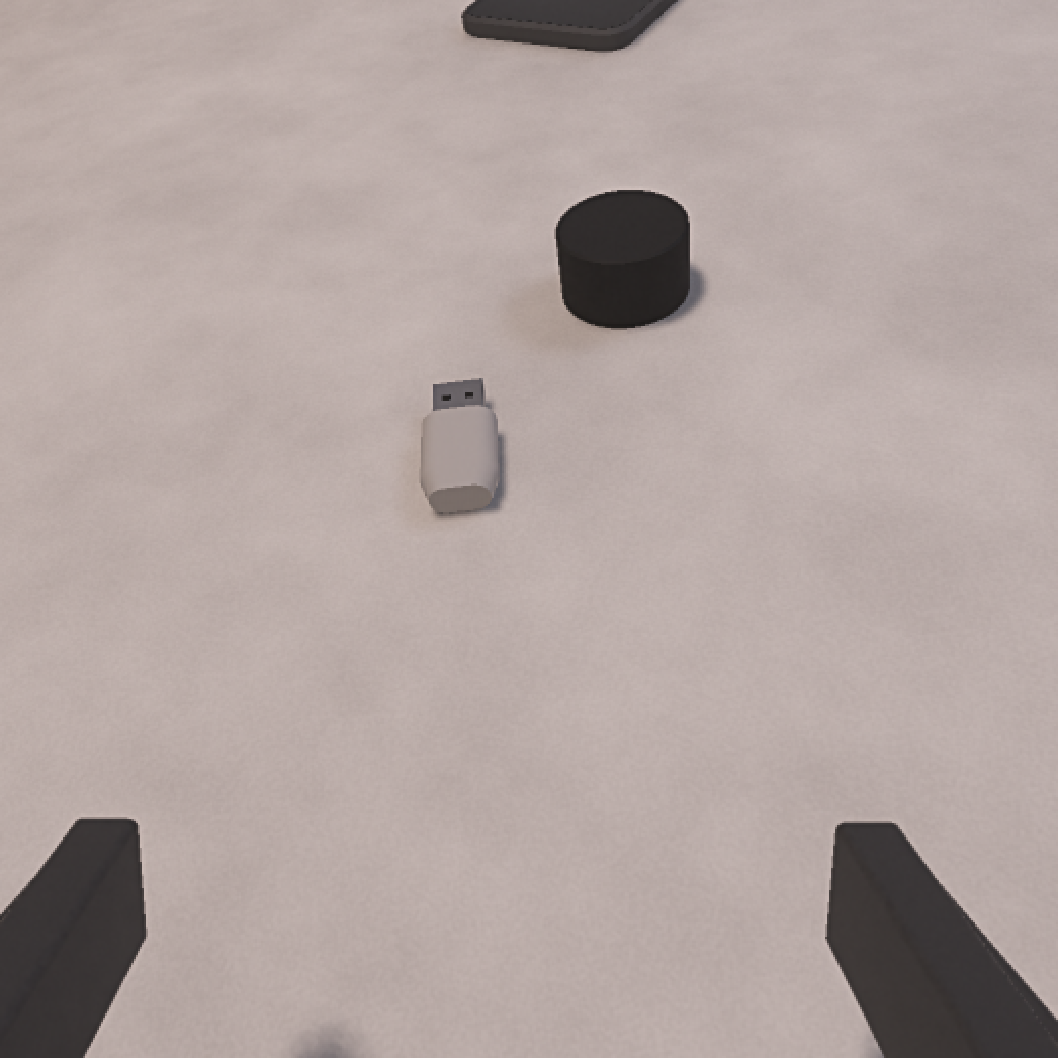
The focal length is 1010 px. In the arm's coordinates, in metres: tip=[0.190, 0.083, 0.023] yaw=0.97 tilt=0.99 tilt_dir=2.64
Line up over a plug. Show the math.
Plug: pixel (460, 448)
Where the gripper would land if it went straight down: (534, 1017)
Error right in the image: about -0.011 m
Error up in the image: about 0.112 m
Image right, in the arm's axes = (cos(yaw), sin(yaw)) = (cos(0.97), sin(0.97)) = (0.565, 0.825)
Image up, in the arm's axes = (-sin(yaw), cos(yaw)) = (-0.825, 0.565)
Move = error right * image right + error up * image up = -0.011 * (0.565, 0.825) + 0.112 * (-0.825, 0.565) = (-0.099, 0.054) m
Goal = tip + move = (0.190, 0.083) + (-0.099, 0.054) = (0.091, 0.137) m
Length of the move = sqrt((-0.099)^2 + 0.054^2) = 0.113 m
Already lined up (within 0.02 m)? 0.113 >= 0.02, so no
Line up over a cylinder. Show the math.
Cylinder: pixel (624, 257)
Where the gripper would land if it went straight down: (534, 1017)
Error right in the image: about 0.028 m
Error up in the image: about 0.160 m
Image right, in the arm's axes = (cos(yaw), sin(yaw)) = (cos(0.97), sin(0.97)) = (0.565, 0.825)
Image up, in the arm's axes = (-sin(yaw), cos(yaw)) = (-0.825, 0.565)
Move = error right * image right + error up * image up = 0.028 * (0.565, 0.825) + 0.160 * (-0.825, 0.565) = (-0.116, 0.113) m
Goal = tip + move = (0.190, 0.083) + (-0.116, 0.113) = (0.074, 0.196) m
Length of the move = sqrt((-0.116)^2 + 0.113^2) = 0.162 m
Already lined up (within 0.02 m)? 0.162 >= 0.02, so no
